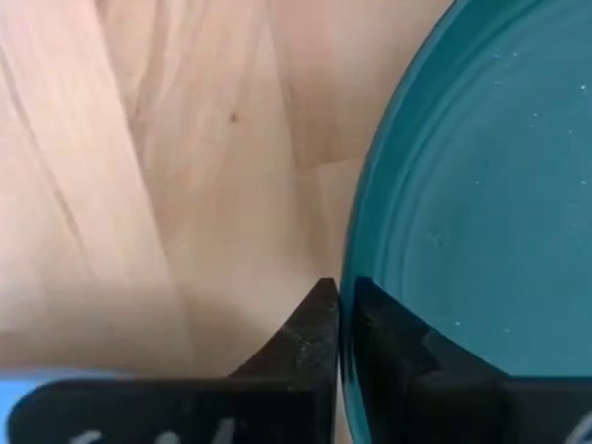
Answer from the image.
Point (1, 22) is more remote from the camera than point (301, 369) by 4.7 centimetres.
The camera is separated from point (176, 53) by 10.7 centimetres.
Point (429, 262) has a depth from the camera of 11.6 centimetres.
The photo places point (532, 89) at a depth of 10.6 centimetres.
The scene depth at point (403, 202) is 11.0 centimetres.
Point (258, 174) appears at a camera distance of 11.5 centimetres.
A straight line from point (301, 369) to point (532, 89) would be 9.7 centimetres long.
